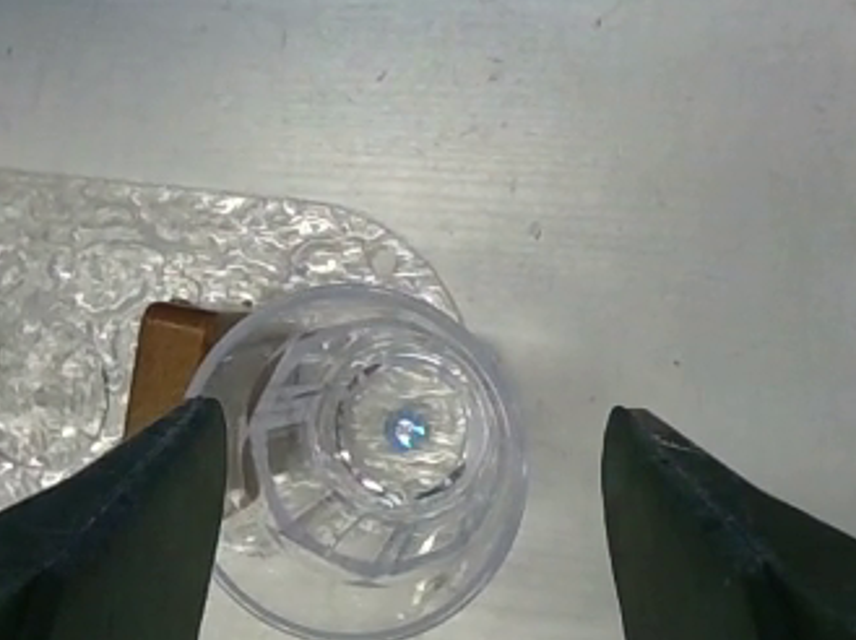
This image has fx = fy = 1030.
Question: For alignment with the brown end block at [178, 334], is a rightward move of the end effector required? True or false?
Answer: False

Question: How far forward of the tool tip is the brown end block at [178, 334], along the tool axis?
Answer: Approx. 7.5 centimeters

